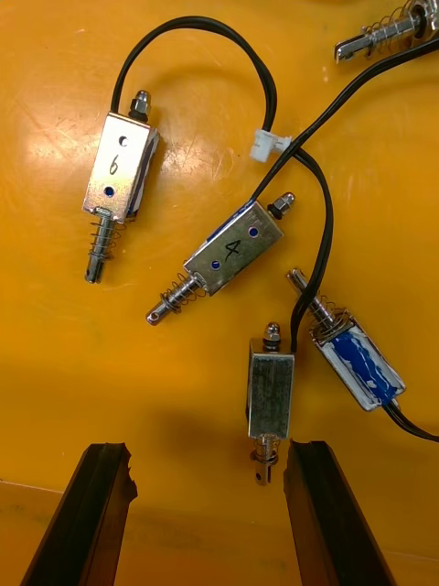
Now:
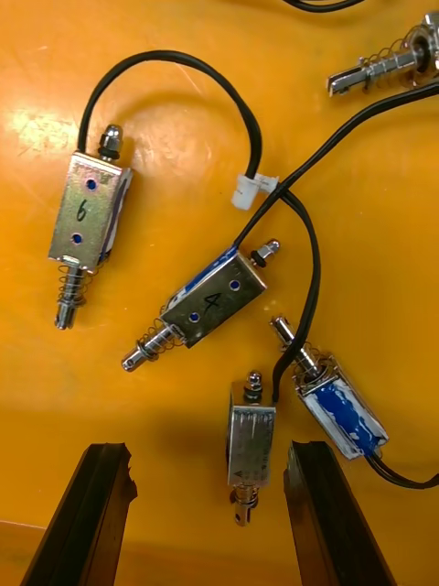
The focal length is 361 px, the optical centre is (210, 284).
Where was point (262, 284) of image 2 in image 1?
[279, 231]
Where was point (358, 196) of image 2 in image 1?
[365, 155]
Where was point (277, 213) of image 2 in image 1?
[291, 171]
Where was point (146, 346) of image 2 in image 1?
[170, 299]
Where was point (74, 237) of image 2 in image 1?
[106, 190]
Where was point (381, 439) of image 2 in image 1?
[398, 388]
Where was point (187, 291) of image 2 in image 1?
[209, 241]
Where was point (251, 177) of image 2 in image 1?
[268, 129]
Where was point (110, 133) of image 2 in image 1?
[139, 97]
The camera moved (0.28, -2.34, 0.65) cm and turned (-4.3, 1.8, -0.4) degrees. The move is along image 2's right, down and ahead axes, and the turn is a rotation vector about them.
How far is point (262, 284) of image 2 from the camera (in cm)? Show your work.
In image 1: (279, 231)
Lens distortion: small
Without the rotation = (279, 231) rotated by (4.3, -1.8, 0.4) degrees = (269, 204)
Disparity in y = 204 − 284 = -80 px
Pixels from centre = 204 − 284 = -80 px
Depth = (focal length × move down − pixels from centre × move ahead) / disparity = (361 × (-2.34) − (-80) × 0.65) / (-80) = (-844.74 − (-52)) / (-80) = -792.74 / (-80) = 9.9 cm
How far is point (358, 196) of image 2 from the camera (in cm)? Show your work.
In image 1: (365, 155)
Lens distortion: small
Without the rotation = (365, 155) rotated by (4.3, -1.8, 0.4) degrees = (357, 127)
Disparity in y = 127 − 196 = -69 px
Pixels from centre = 127 − 284 = -157 px
Depth = (focal length × move down − pixels from centre × move ahead) / disparity = (361 × (-2.34) − (-157) × 0.65) / (-69) = (-844.74 − (-102.05)) / (-69) = -742.69 / (-69) = 10.8 cm
